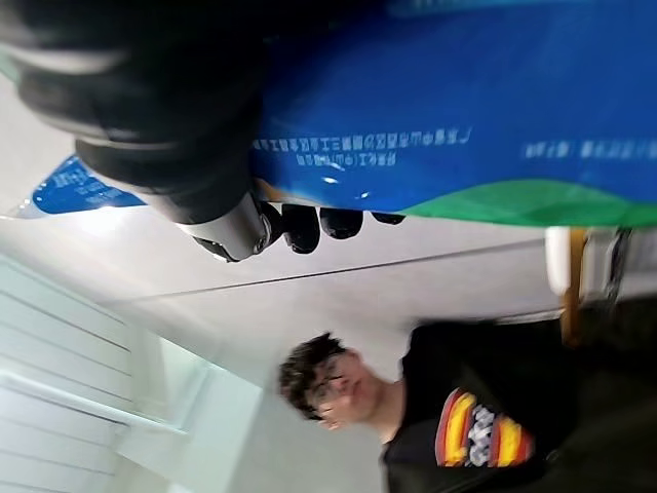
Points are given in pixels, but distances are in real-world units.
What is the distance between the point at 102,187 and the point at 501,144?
12.0 cm

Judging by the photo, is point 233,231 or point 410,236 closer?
point 233,231

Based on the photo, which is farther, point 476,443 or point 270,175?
point 476,443

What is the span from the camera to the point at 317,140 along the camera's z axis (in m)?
0.081

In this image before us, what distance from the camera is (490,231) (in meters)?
0.480

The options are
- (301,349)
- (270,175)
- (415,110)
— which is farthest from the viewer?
(301,349)

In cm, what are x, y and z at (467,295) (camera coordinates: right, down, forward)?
(28.8, 6.1, 59.7)

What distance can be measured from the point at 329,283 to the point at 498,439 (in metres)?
0.382

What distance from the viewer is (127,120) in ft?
0.174

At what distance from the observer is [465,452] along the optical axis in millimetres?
502

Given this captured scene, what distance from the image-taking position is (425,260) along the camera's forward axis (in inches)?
21.91

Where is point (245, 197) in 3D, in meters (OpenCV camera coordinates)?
(-0.018, -0.018, 0.088)

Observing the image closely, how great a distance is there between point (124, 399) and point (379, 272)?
1938 millimetres

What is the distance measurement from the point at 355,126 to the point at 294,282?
645 millimetres

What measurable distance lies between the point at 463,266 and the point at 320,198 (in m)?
0.520

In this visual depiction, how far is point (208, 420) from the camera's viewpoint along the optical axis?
5.931 ft

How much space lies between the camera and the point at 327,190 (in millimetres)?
92

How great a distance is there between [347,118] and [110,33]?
0.047 meters

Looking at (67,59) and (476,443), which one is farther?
(476,443)

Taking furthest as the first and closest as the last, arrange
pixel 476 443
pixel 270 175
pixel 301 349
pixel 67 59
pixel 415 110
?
pixel 301 349 → pixel 476 443 → pixel 270 175 → pixel 415 110 → pixel 67 59

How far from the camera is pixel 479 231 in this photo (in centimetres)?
48.6

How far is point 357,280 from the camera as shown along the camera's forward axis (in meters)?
0.650

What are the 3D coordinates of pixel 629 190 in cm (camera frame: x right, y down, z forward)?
(6.5, -1.5, 6.5)
